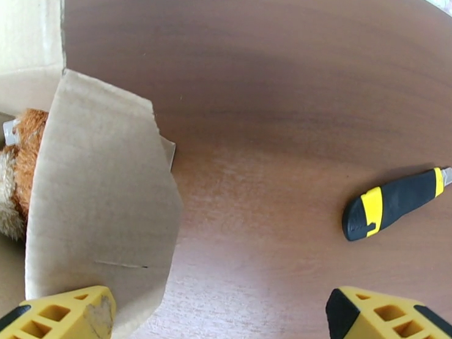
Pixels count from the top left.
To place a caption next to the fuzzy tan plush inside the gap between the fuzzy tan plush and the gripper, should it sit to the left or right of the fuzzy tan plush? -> right
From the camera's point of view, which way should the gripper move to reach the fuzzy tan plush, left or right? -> left
